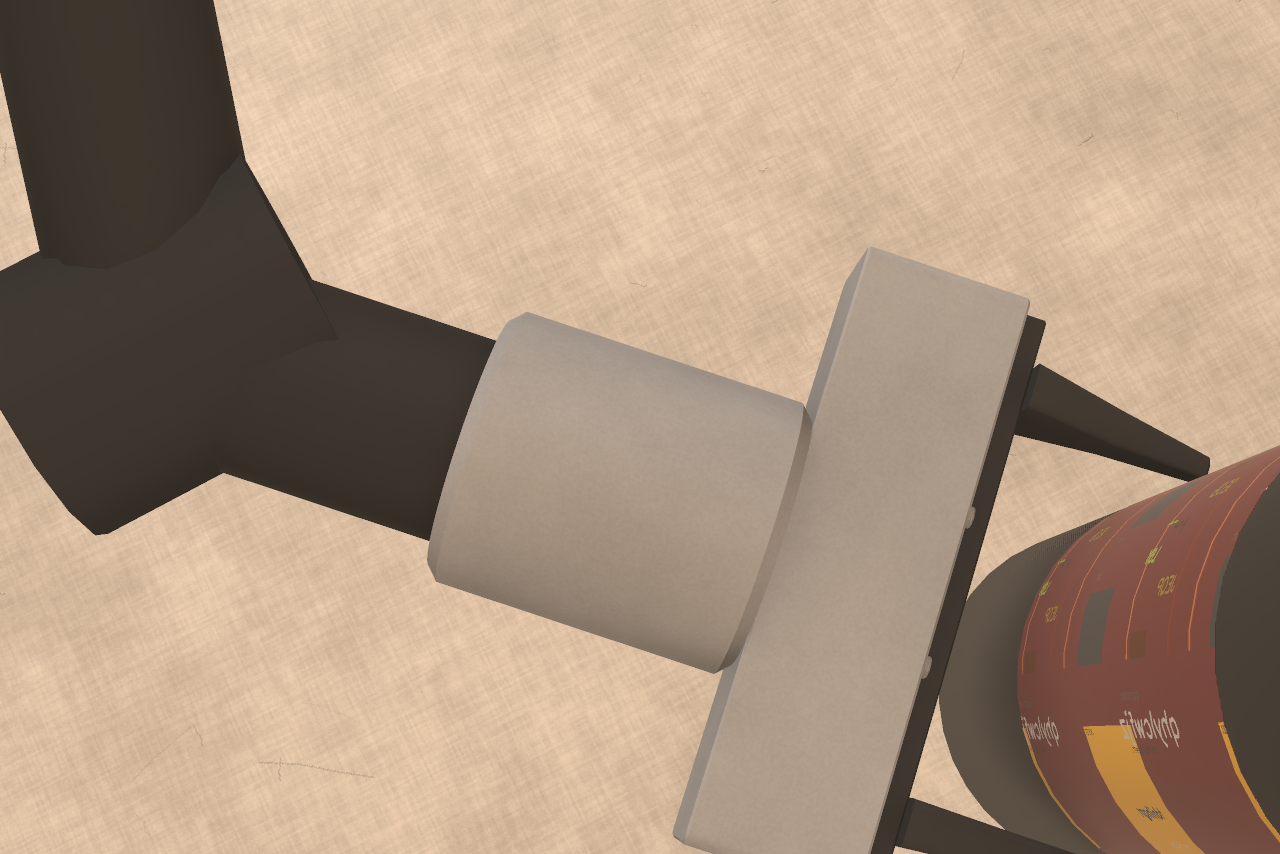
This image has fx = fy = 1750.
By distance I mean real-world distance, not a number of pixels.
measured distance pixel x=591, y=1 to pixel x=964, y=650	0.395m
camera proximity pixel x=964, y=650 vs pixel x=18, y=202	pixel x=964, y=650
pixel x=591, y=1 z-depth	0.740m
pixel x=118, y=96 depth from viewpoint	0.358m
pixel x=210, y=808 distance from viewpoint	0.666m
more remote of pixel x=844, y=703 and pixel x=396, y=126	pixel x=396, y=126
